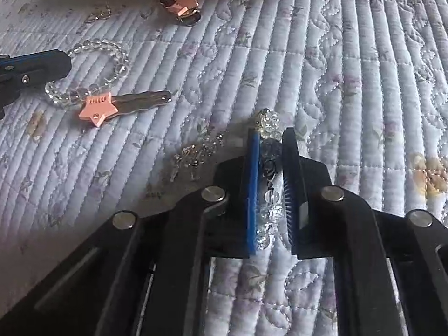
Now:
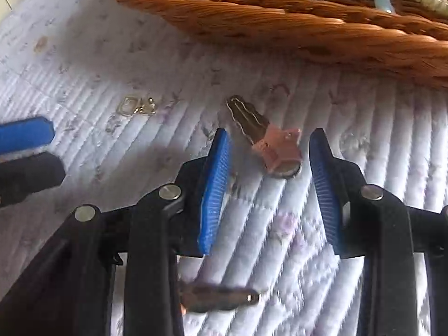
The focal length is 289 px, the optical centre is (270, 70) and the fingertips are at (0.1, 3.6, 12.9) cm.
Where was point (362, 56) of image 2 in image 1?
out of view
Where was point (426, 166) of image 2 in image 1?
[291, 8]
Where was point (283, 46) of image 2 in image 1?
out of view
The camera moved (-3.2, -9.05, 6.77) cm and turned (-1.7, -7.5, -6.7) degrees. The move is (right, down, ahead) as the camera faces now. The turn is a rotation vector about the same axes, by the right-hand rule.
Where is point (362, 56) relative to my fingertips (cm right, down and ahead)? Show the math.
In image 1: out of view, so can't triangulate
Depth ≈ 14.0 cm
Right of the camera = (x - centre x) × depth / focal length = (362 - 270) × 14.0 / 289 = 4.5 cm
Down from the camera = (y - centre y) × depth / focal length = (56 - 70) × 14.0 / 289 = -0.7 cm
From the fingertips = (right, down, depth) - fingertips = (4.5, -0.7, 14.0) - (0.1, 3.6, 12.9) = (4.4, -4.3, 1.1) cm
Between the fingers? no
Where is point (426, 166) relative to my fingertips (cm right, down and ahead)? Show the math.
In image 1: (291, 8)
Lens distortion: too large to triangulate
Depth ≈ 12.1 cm
Right of the camera ≈ 7.7 cm
Down from the camera ≈ 4.7 cm
From the fingertips = (right, down, depth) - fingertips = (7.7, 4.7, 12.1) - (0.1, 3.6, 12.9) = (7.6, 1.1, -0.8) cm
Between the fingers? no
